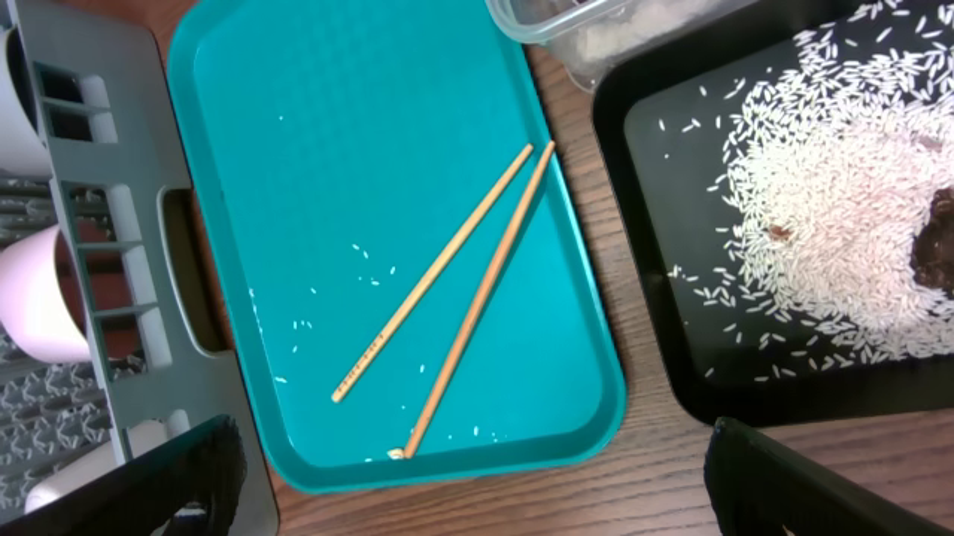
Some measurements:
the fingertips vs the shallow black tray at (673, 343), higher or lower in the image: lower
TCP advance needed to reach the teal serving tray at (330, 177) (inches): 11
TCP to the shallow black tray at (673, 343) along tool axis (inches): 6
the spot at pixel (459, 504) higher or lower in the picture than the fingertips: lower
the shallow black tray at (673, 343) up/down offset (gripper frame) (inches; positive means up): -3
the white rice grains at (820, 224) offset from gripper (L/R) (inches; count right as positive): 7
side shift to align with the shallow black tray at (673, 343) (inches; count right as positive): 4
